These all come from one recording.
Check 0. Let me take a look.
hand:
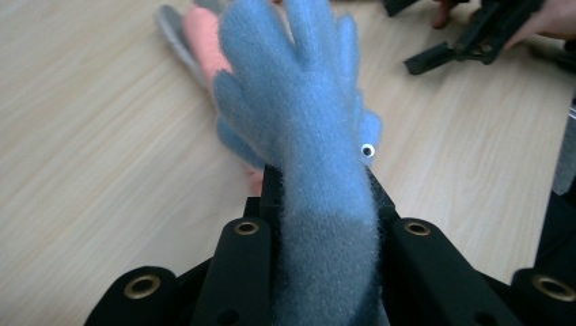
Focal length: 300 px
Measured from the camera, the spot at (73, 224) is 21.3 cm away.
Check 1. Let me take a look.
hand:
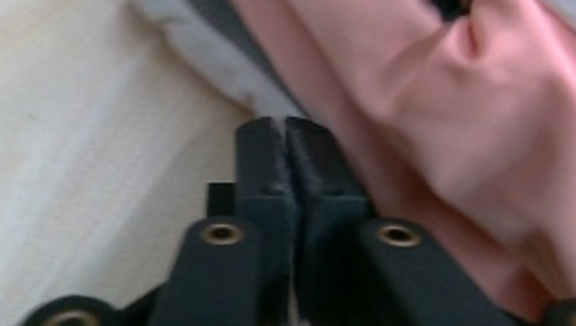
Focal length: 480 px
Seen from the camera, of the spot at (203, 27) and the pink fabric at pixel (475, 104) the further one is the spot at (203, 27).
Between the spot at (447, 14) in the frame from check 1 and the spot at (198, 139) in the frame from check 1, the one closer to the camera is the spot at (447, 14) in the frame from check 1.
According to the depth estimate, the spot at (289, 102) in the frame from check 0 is 8.4 cm from the camera.
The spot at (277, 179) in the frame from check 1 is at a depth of 8.2 cm.
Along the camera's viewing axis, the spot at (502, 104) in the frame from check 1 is 8.1 cm out.
